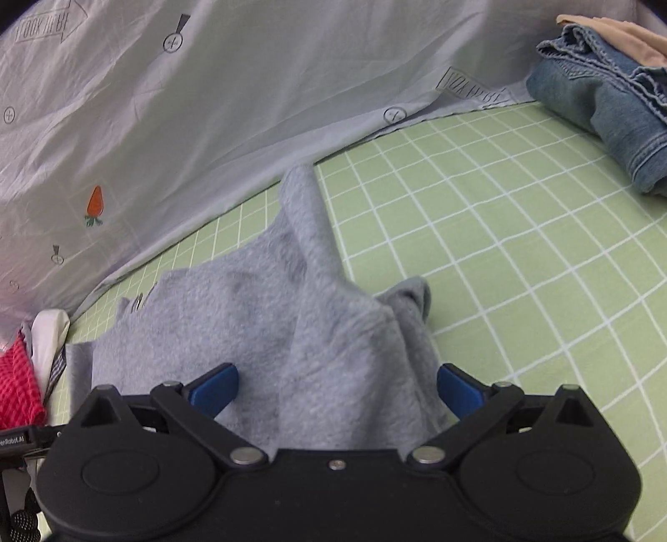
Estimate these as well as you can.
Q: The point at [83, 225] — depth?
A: About 14in.
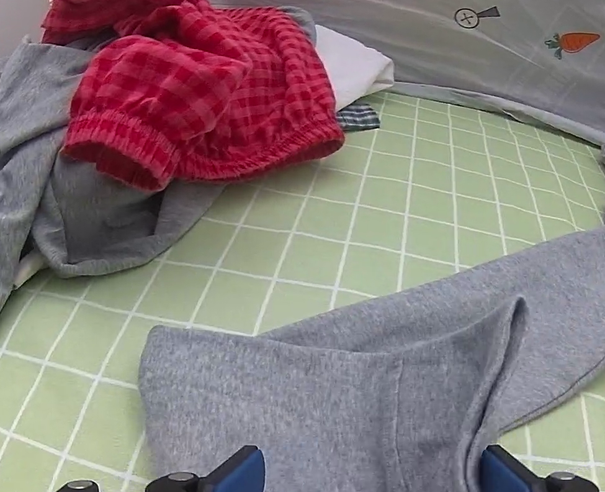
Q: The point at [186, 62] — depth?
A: About 9in.
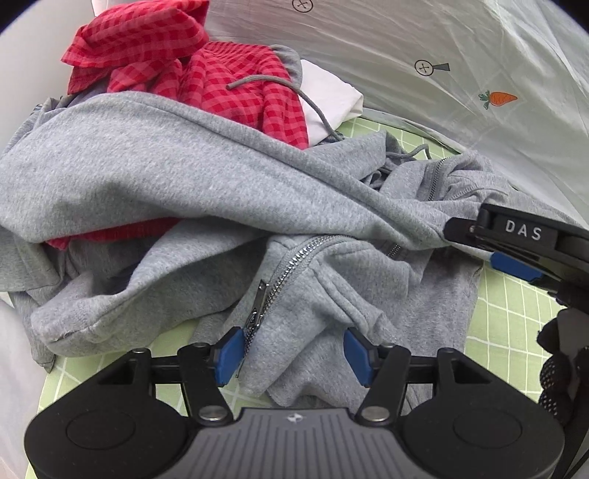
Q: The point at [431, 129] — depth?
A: About 14in.
